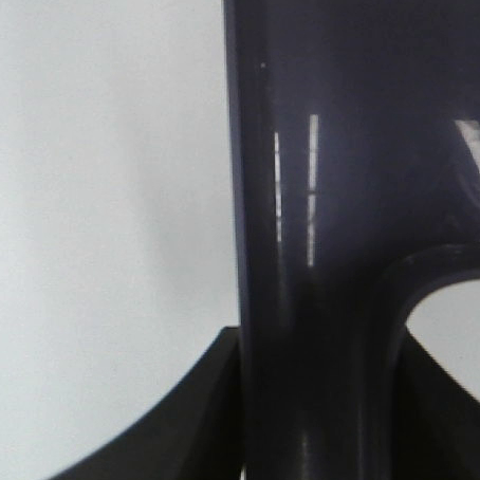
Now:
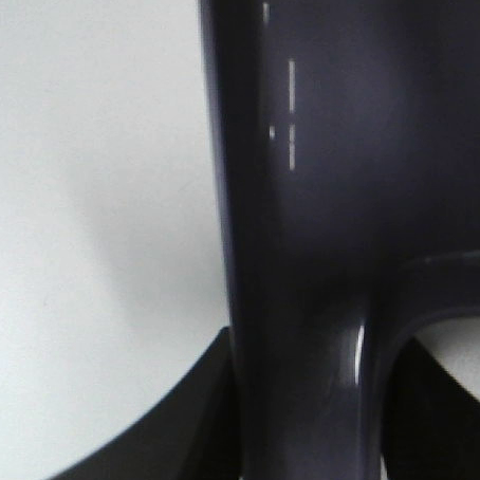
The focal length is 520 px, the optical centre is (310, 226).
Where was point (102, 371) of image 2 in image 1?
hidden
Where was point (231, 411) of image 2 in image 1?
on the gripper
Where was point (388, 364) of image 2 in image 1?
on the gripper
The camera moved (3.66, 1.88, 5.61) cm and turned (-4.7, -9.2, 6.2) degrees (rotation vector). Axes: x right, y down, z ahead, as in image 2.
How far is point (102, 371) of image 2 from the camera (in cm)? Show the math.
Match in image 1: hidden, so can't triangulate
Depth by eye ~ 14.7 cm
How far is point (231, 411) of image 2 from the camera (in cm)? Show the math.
Match in image 1: it moves with the camera, so can't triangulate
Depth by eye ~ 9.7 cm
